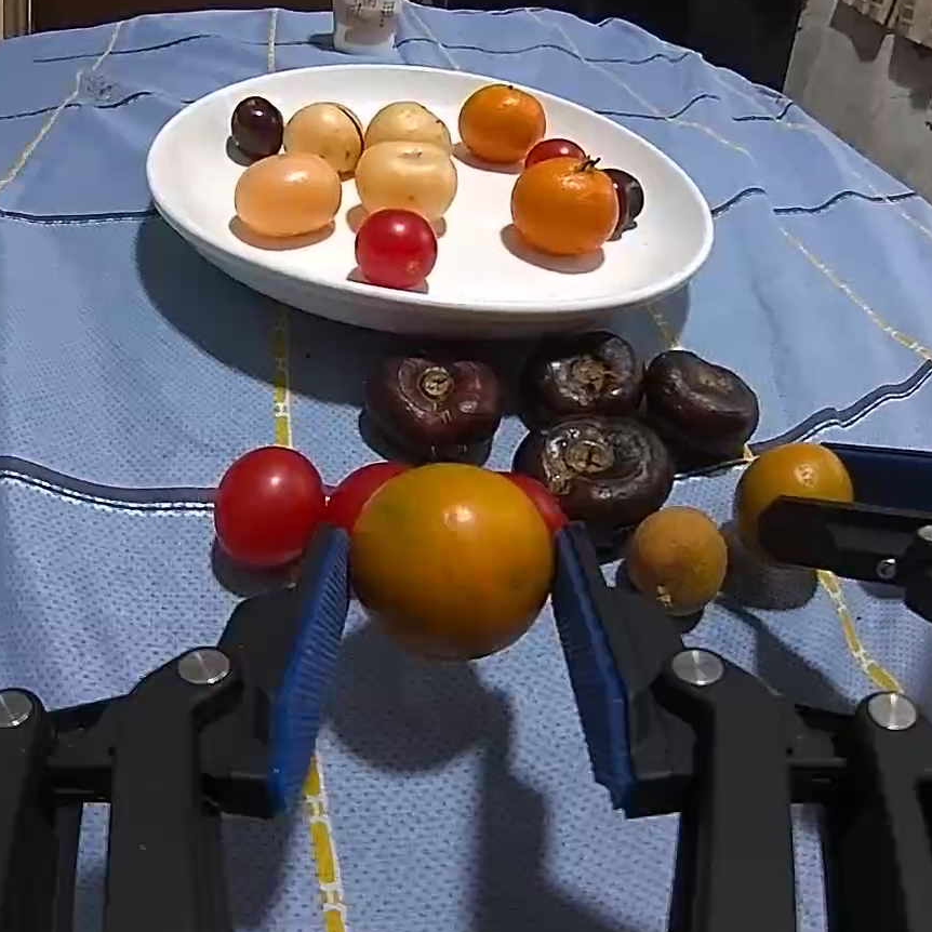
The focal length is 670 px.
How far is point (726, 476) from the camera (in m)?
0.213
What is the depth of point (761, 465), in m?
0.172
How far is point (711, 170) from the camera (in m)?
0.406
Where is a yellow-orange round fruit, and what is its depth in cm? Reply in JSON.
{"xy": [448, 546], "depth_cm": 10.6}
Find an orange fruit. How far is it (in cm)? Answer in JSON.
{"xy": [502, 122], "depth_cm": 33.1}
